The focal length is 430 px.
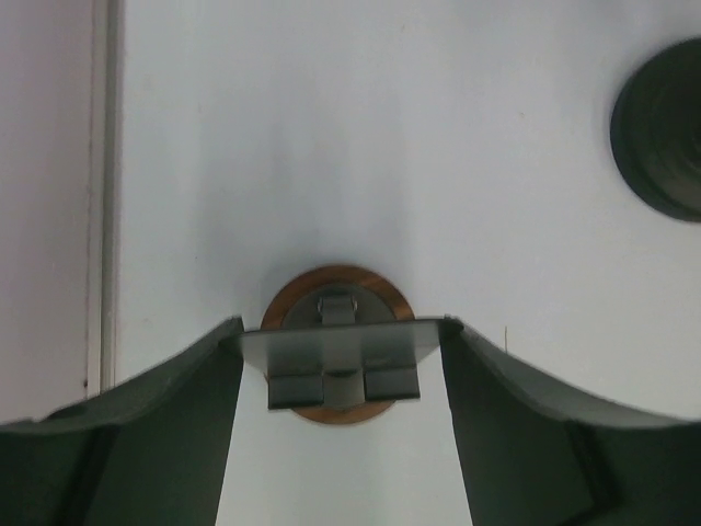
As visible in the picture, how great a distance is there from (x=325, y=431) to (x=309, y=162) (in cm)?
17.0

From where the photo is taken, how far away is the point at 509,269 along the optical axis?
26.7 cm

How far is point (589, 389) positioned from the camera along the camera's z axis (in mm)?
263

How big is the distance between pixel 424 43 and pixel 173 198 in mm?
190

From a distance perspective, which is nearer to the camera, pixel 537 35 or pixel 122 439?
pixel 122 439

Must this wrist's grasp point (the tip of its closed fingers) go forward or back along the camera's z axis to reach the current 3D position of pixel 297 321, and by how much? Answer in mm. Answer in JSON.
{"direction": "forward", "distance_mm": 93}

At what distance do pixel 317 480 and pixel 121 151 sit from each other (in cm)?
24.7

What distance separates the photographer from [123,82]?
280 millimetres

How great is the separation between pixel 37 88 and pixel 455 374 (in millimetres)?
303

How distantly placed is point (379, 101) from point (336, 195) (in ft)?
0.218

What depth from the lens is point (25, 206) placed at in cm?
25.6

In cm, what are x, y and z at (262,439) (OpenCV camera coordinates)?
(-5.8, 10.9, 26.8)

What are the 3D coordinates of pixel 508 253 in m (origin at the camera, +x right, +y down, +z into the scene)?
(0.097, -0.008, 0.267)

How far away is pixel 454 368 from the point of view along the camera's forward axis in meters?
0.126

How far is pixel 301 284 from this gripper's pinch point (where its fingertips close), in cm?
10.6

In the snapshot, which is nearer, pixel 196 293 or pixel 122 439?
pixel 122 439

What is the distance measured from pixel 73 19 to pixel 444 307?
0.321 m

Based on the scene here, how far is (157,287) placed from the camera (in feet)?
0.896

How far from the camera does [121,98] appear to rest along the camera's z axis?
28.2 cm

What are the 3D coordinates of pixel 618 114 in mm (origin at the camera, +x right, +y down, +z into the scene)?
(162, -93, 259)

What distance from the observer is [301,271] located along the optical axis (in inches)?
10.65

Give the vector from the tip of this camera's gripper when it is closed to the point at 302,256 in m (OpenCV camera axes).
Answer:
(-0.031, -0.024, 0.121)

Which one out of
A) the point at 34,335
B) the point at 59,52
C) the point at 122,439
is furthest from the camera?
the point at 59,52

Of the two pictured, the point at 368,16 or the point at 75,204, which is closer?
the point at 368,16

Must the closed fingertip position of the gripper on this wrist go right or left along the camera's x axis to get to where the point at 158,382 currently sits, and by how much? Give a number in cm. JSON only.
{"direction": "left", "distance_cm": 3.9}

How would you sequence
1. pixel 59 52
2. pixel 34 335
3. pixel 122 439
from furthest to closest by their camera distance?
pixel 59 52 → pixel 34 335 → pixel 122 439

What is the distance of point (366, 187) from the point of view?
0.890 ft
